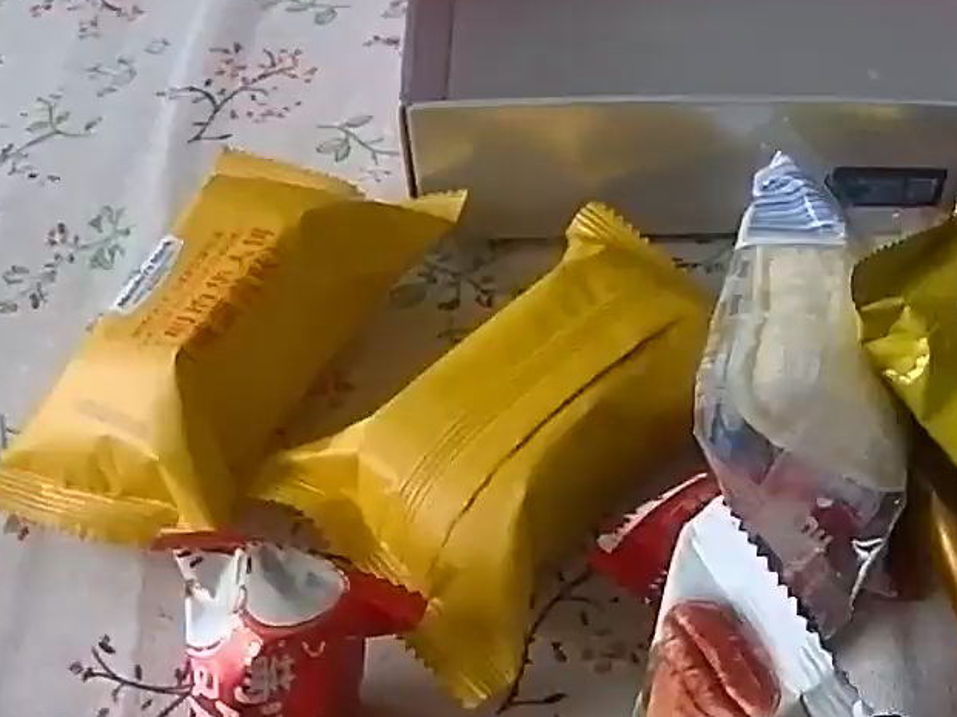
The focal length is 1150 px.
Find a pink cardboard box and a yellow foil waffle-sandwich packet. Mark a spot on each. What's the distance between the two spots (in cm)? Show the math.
Pink cardboard box: pixel (648, 3), depth ≈ 36.6 cm
Yellow foil waffle-sandwich packet: pixel (271, 269), depth ≈ 25.1 cm
Difference across the image ≈ 15.2 cm
Depth difference = 36.6 - 25.1 = 11.5 cm
Total distance = √(difference across the image² + depth difference²) = √(15.2² + 11.5²) = 19.1 cm
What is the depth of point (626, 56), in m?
0.35
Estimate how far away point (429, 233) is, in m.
0.28
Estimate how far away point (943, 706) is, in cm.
21.4
